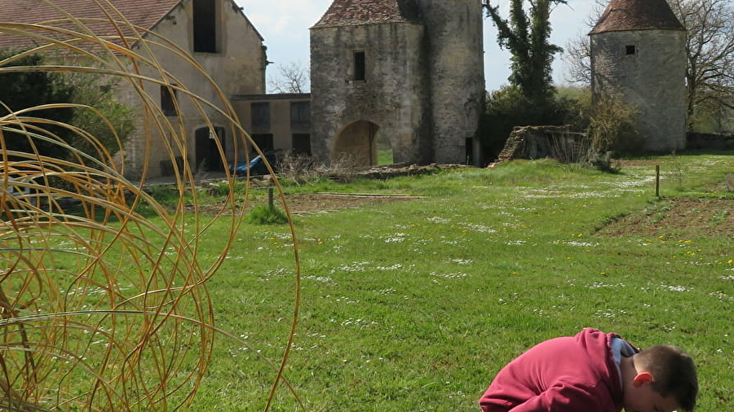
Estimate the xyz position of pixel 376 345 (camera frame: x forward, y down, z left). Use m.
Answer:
(5.25, 0.92, -0.07)

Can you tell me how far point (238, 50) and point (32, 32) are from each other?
27.5m

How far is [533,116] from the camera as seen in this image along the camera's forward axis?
91.9 feet

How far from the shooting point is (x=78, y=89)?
1373cm

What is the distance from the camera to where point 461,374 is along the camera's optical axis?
464cm

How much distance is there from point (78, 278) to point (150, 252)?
1.29ft

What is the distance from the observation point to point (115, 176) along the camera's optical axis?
1.53m

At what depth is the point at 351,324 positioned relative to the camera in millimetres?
5796

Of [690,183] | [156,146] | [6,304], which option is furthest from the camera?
[156,146]

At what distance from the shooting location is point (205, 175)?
75.7ft

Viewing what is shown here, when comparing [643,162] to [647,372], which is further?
[643,162]

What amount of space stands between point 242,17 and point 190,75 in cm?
490

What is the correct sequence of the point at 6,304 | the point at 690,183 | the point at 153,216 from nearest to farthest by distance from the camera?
the point at 6,304 → the point at 153,216 → the point at 690,183

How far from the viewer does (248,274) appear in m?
7.69

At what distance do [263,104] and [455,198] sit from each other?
589 inches

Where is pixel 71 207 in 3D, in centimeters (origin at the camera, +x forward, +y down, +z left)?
(1246, 0, 459)

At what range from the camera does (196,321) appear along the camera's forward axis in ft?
4.94

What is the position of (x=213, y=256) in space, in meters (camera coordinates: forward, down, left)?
(8.17, 0.51, 1.57)

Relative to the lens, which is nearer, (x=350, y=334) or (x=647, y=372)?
(x=647, y=372)

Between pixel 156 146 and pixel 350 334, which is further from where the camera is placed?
pixel 156 146

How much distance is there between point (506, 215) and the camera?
40.9 ft

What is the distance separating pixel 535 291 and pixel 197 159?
2410 cm

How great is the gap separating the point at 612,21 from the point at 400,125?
40.8 feet
